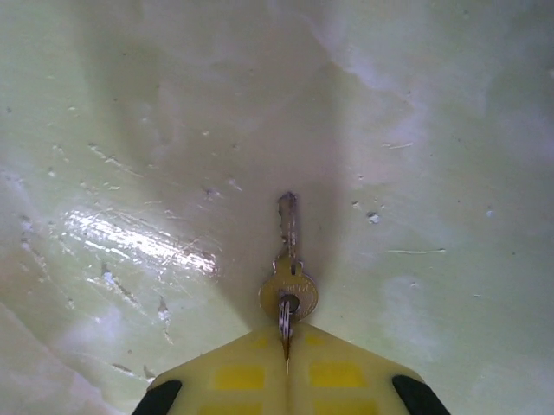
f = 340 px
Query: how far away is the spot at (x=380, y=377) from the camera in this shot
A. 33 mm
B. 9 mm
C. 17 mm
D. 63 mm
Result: D. 63 mm
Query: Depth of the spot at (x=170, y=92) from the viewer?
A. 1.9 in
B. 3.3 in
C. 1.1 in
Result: B. 3.3 in
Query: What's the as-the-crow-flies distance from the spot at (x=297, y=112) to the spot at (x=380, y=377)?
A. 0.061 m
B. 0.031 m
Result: A. 0.061 m
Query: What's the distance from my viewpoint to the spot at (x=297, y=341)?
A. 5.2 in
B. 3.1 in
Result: B. 3.1 in
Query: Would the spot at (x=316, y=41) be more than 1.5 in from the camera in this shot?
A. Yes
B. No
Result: A. Yes
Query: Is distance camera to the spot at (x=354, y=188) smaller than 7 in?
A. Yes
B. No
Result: A. Yes
